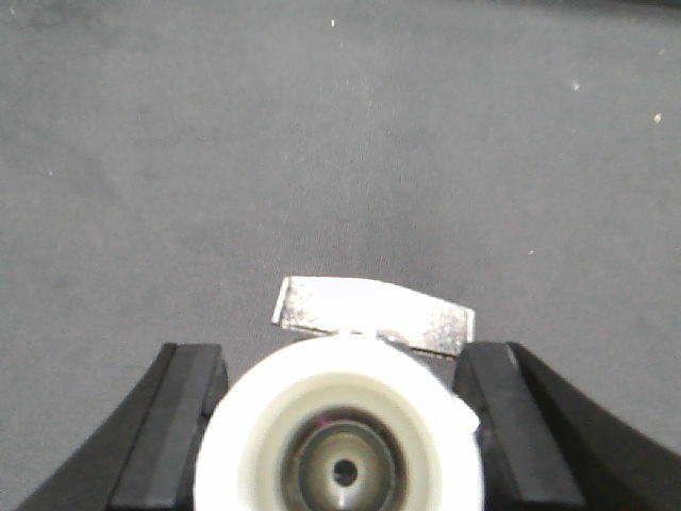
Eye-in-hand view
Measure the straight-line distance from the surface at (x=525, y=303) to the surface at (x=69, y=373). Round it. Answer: Roughly 41 cm.
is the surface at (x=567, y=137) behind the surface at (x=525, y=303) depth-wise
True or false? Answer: True.
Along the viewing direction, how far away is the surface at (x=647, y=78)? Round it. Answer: Roughly 69 cm.
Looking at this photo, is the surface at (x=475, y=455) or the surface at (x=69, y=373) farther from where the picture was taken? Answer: The surface at (x=69, y=373).
